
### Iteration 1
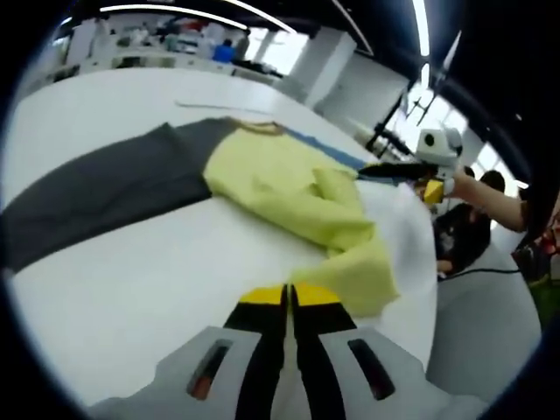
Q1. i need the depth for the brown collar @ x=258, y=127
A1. 32.6 cm

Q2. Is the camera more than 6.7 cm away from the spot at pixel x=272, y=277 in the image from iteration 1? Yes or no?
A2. yes

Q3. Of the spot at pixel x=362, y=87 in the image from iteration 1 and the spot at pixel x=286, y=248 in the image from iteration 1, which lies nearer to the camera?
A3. the spot at pixel x=286, y=248 in the image from iteration 1


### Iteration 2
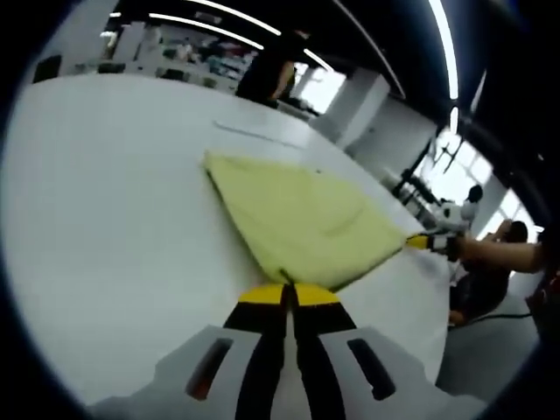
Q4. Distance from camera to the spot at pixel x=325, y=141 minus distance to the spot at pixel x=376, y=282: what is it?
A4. 71.6 cm

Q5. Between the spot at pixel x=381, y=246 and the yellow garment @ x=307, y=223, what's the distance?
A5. 15.0 cm

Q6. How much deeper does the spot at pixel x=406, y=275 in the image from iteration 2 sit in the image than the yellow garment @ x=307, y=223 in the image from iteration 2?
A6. 4.3 cm

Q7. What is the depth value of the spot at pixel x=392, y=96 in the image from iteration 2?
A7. 382.6 cm

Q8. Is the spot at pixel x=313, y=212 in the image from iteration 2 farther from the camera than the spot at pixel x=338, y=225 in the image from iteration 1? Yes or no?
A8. yes

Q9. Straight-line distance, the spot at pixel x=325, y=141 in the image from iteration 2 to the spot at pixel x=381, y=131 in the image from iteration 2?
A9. 426.0 cm

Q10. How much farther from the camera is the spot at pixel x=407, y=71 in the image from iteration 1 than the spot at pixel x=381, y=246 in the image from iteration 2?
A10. 264.5 cm

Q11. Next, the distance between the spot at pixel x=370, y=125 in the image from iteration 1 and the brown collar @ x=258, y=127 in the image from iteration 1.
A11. 460.9 cm

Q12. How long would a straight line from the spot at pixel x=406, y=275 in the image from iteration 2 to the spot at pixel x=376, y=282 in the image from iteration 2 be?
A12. 10.4 cm

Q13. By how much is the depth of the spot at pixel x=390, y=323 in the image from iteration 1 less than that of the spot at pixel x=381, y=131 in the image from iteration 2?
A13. 401.5 cm

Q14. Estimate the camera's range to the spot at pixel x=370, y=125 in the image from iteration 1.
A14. 398.6 cm

